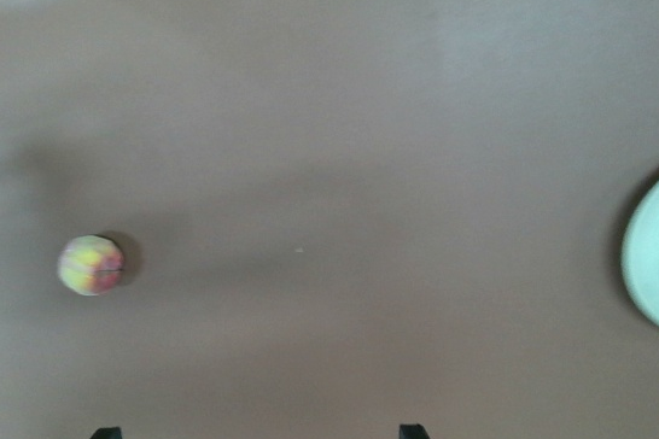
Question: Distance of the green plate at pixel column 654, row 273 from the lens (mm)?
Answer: 504 mm

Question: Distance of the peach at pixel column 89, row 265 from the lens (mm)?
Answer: 594 mm

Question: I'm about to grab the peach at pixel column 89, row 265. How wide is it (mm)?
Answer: 82 mm

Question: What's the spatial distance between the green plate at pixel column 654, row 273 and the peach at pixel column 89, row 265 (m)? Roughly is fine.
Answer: 0.66 m

